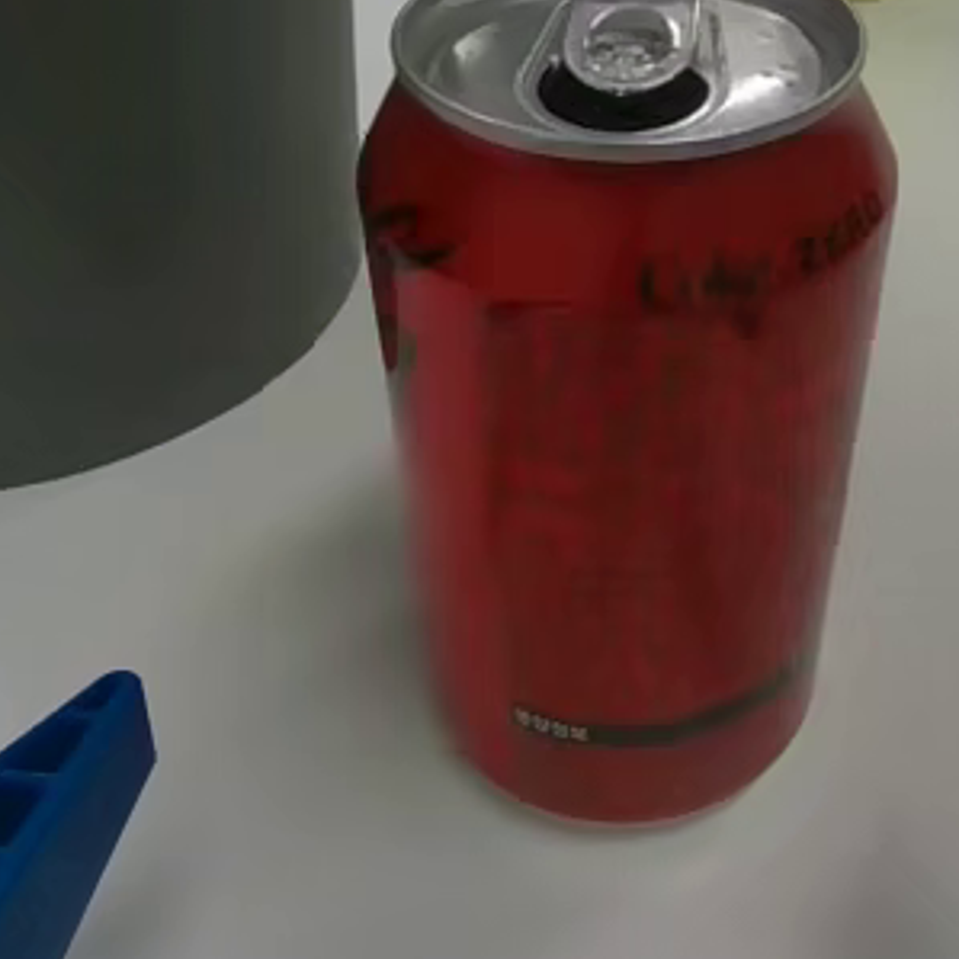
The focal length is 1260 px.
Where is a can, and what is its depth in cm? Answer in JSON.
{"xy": [623, 280], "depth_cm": 13.4}
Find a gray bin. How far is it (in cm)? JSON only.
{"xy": [107, 72], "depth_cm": 22.1}
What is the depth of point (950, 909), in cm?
19.8
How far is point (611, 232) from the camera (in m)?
0.13
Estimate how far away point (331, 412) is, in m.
0.28
